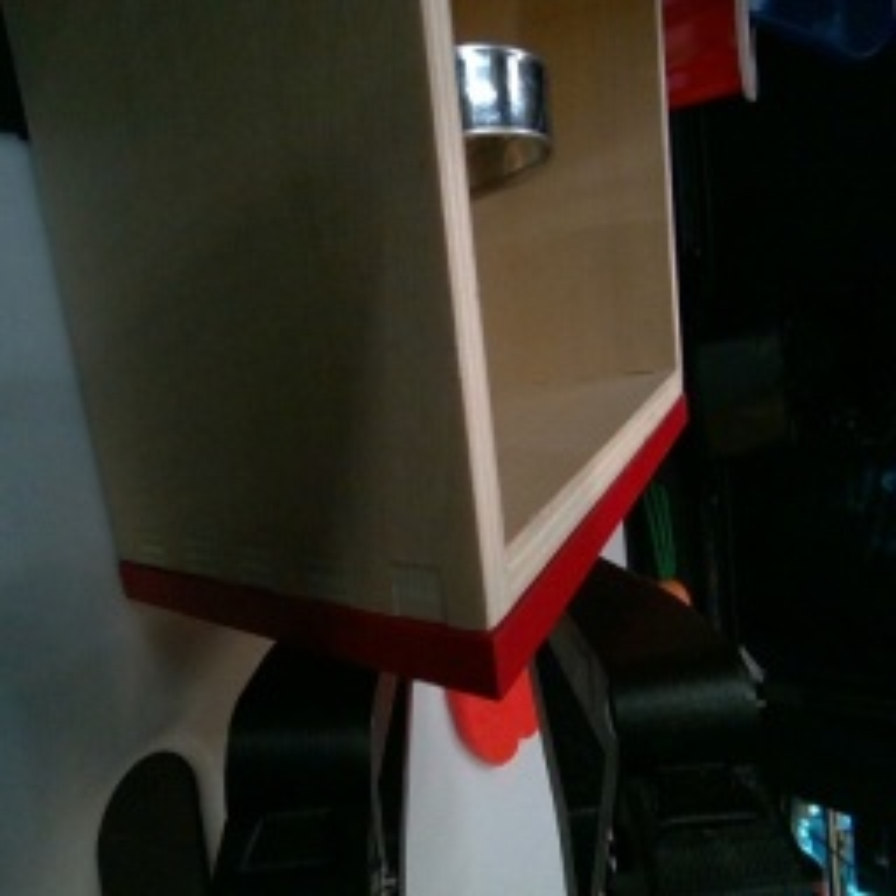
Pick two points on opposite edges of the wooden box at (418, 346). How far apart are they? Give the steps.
Real span ≈ 12.5 cm
Edges: (75, 346), (677, 346)
Apparent span = 677 - 75 = 602 px
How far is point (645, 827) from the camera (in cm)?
6.8
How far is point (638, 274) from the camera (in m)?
0.129
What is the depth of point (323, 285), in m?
0.067
